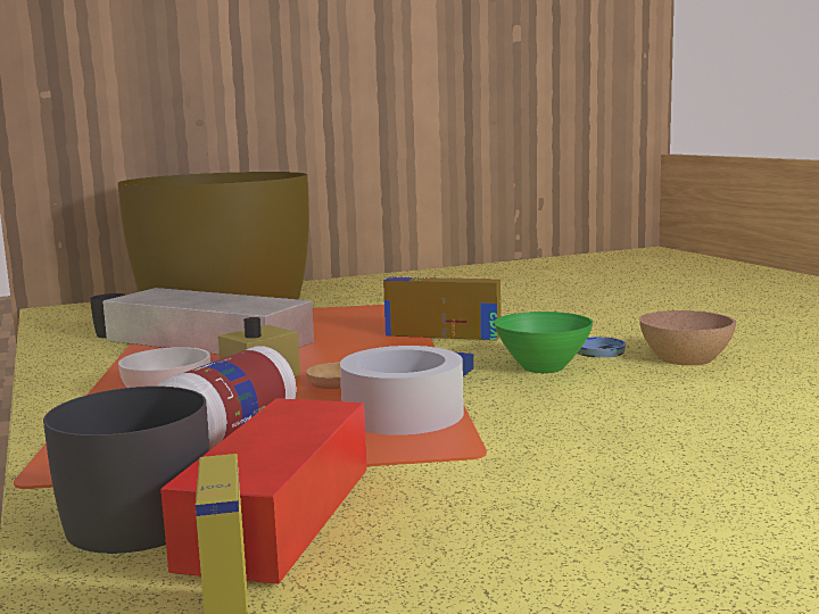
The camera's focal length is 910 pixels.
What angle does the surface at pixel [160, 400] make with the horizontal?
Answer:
90 deg.
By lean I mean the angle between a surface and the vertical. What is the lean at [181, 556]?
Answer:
0 deg.
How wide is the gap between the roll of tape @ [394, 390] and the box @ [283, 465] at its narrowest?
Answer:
7.8 cm.
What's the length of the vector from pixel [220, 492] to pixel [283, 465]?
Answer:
10.7 cm.
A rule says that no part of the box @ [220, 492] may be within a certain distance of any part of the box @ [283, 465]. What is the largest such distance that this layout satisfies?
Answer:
0.9 cm.
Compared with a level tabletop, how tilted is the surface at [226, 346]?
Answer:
90 deg.
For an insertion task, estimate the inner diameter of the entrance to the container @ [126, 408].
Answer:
9.7 cm.
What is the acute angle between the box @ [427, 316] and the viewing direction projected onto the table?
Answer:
73 deg.
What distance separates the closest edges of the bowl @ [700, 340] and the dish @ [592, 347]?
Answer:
2.4 cm.
